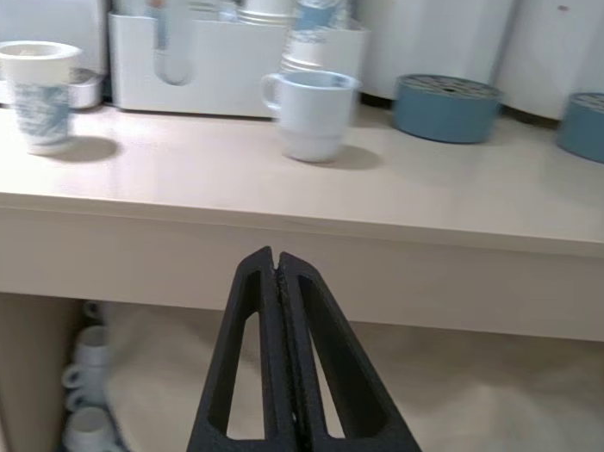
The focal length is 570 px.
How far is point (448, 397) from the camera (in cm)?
71.5
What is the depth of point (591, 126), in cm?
61.5
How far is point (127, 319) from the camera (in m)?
0.797
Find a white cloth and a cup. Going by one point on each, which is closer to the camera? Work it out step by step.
White cloth: at (507, 404), depth: about 71.1 cm
Cup: at (308, 98), depth: about 52.0 cm
Depths: 52.0 < 71.1
Answer: cup
